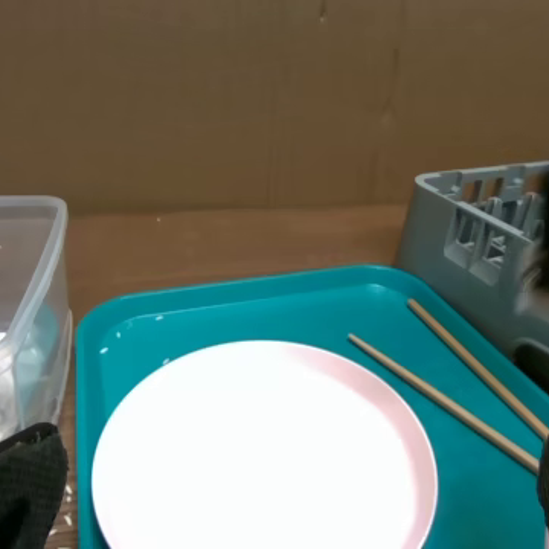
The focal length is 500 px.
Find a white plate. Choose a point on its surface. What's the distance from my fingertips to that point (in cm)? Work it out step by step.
Where the fingertips would meet: pixel (300, 451), depth ≈ 9.5 cm
White plate: pixel (264, 450), depth ≈ 29.8 cm
Forward = object depth − fingertip depth = 29.8 − 9.5 = 20.3 cm
Right of the fingertips ≈ -2.4 cm
Down from the fingertips ≈ 7.1 cm
Straight-line distance = √(forward² + right² + down²) = √(20.3² + (-2.4)² + 7.1²) = 21.6 cm
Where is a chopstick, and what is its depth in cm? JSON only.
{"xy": [410, 378], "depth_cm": 36.1}
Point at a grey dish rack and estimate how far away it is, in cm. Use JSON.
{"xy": [464, 244], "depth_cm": 43.0}
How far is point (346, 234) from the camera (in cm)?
58.7
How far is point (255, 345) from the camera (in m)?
0.35
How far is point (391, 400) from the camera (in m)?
0.32
